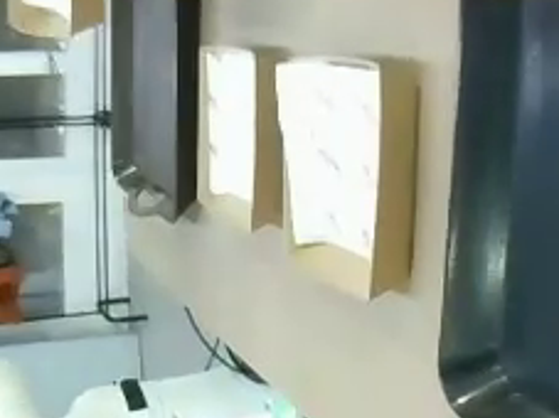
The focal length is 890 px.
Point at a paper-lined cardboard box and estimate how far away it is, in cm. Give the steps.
Position in the image: (247, 138)
Edge pixels: (241, 50), (241, 229)
Size in pixels = 229 − 50 = 179 px
True size ≈ 15.2 cm
Depth = focal length × true size / size in pixels = 890 × 15.2 / 179 = 75.6 cm
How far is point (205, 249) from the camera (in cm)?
90.8
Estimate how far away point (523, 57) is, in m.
0.421
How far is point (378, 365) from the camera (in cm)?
58.7
